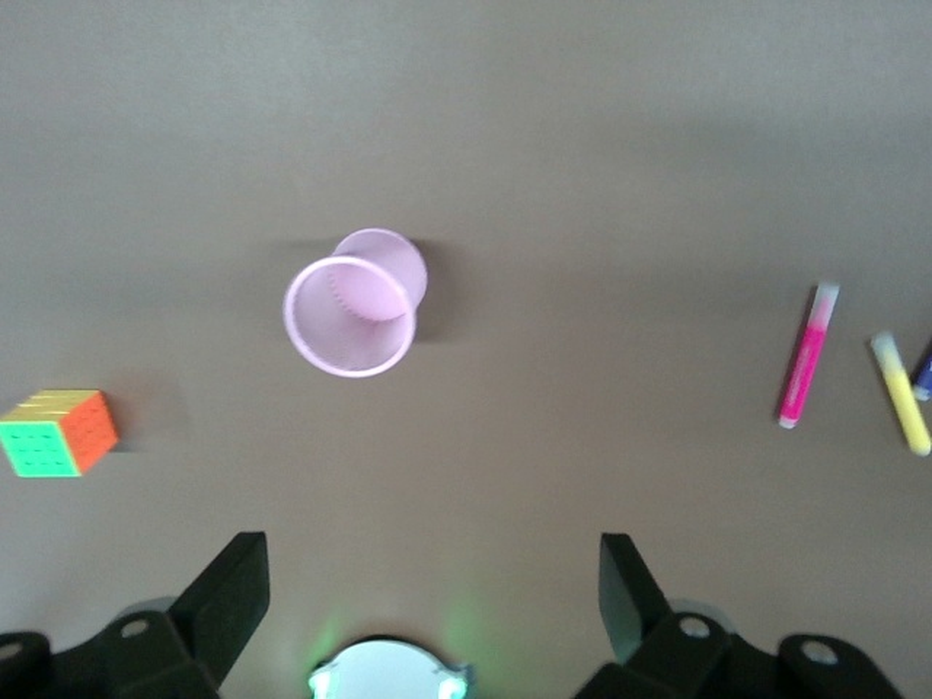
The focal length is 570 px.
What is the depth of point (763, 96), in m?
0.399
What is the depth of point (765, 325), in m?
0.472
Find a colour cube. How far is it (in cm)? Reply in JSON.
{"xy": [58, 431], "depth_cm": 49.2}
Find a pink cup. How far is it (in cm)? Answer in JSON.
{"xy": [353, 305], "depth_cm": 47.9}
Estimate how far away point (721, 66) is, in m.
0.393
